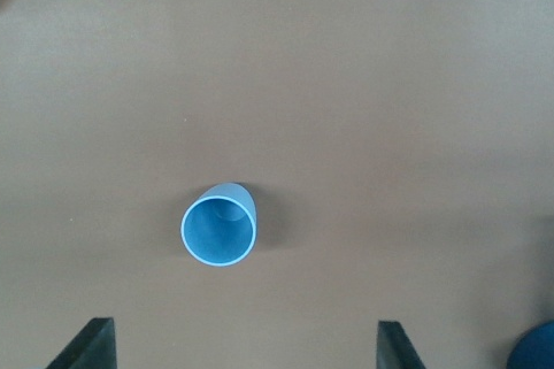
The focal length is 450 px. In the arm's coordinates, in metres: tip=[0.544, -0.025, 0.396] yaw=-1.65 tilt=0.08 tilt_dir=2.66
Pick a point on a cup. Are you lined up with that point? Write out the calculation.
Cup: at (220, 222)
Where the gripper would land: (277, 157)
Error right in the picture: about -0.075 m
Error up in the picture: about -0.082 m
Picture right, in the arm's axes = (cos(yaw), sin(yaw)) = (cos(-1.65), sin(-1.65)) = (-0.079, -0.997)
Picture up, in the arm's axes = (-sin(yaw), cos(yaw)) = (0.997, -0.079)
Move = error right * picture right + error up * picture up = -0.075 * (-0.079, -0.997) + (-0.082) * (0.997, -0.079) = (-0.076, 0.081) m
New position = tip + move = (0.544, -0.025) + (-0.076, 0.081) = (0.468, 0.056) m
Length of the move = sqrt((-0.076)^2 + 0.081^2) = 0.111 m
Lined up (within 0.02 m)? 0.111 >= 0.02, so no
